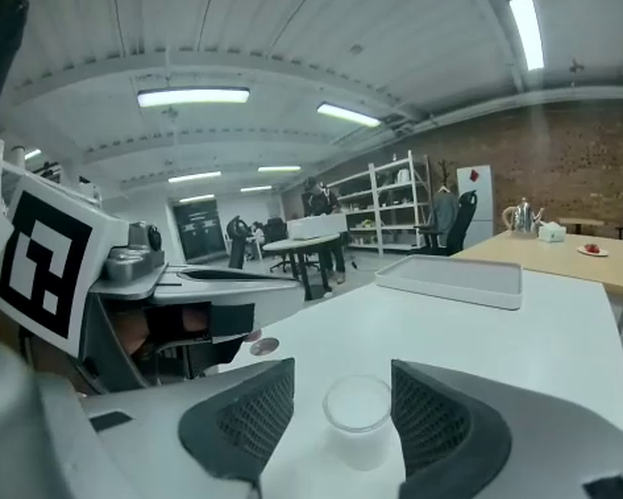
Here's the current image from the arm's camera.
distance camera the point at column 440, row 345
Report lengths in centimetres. 25.0 centimetres.
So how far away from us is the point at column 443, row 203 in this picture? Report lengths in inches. It's roughly 110.2 inches from the lens.
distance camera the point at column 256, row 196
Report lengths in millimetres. 6512 millimetres.
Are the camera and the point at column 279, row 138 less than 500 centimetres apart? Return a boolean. True
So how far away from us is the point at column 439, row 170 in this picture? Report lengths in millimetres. It's about 3248 millimetres away.
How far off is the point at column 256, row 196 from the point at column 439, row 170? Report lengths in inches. Around 209.9 inches, point to point.
